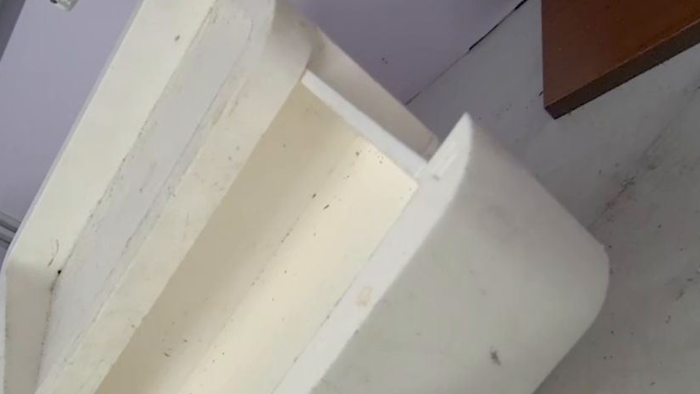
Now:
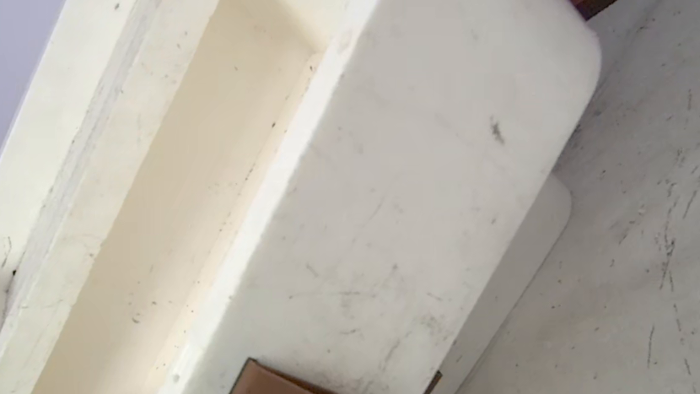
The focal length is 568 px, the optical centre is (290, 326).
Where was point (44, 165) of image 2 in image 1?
[97, 185]
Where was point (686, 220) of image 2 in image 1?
out of view
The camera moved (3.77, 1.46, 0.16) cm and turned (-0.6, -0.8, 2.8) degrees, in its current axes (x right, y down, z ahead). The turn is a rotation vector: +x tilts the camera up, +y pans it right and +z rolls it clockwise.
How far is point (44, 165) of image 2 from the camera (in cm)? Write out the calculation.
Same point in image 1: (97, 185)
Lens distortion: small, but non-square pixels can throw off triangulation
Depth ~ 39.6 cm
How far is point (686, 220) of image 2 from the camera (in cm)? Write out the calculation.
Same point in image 1: out of view, so can't triangulate
Depth ~ 28.7 cm
